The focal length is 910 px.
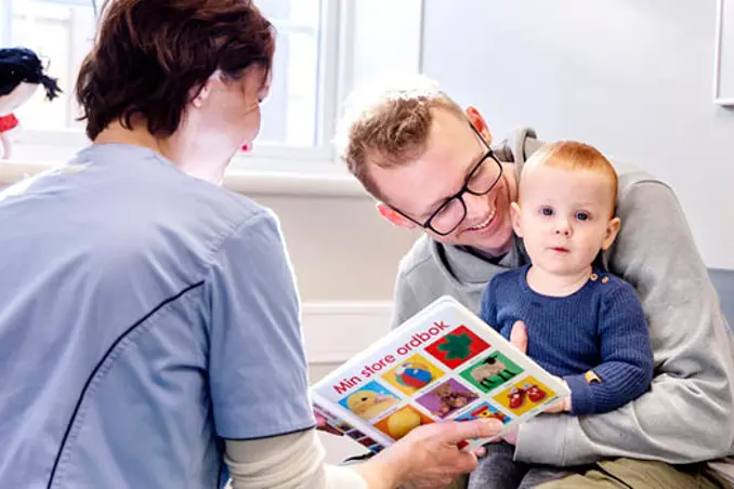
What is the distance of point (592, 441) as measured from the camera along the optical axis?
1241 mm

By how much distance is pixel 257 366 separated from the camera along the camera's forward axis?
87 centimetres

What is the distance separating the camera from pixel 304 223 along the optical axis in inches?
83.6

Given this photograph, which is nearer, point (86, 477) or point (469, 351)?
point (86, 477)

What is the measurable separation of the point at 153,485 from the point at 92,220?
0.25 meters

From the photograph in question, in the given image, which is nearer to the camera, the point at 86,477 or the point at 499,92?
the point at 86,477

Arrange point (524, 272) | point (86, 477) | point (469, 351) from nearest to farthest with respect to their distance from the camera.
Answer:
point (86, 477)
point (469, 351)
point (524, 272)

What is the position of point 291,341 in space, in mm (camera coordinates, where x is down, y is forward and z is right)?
(96, 900, -74)

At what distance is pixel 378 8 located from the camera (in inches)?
93.6

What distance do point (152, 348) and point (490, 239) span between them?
73cm

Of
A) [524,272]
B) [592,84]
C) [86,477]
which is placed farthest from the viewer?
[592,84]

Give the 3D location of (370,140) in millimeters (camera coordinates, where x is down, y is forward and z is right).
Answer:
(-164, 1431, 6)

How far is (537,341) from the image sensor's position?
1290 mm

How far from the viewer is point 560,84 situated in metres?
1.94

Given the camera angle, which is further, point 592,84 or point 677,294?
point 592,84

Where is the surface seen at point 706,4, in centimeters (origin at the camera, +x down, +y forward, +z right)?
(-43, 162, 60)

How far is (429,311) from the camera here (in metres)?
1.12

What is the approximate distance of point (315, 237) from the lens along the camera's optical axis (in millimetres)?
2143

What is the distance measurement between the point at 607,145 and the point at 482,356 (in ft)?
2.69

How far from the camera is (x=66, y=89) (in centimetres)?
227

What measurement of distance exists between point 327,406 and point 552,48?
3.52 ft

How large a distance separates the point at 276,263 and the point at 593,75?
1175 mm

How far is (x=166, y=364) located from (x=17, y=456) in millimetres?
151
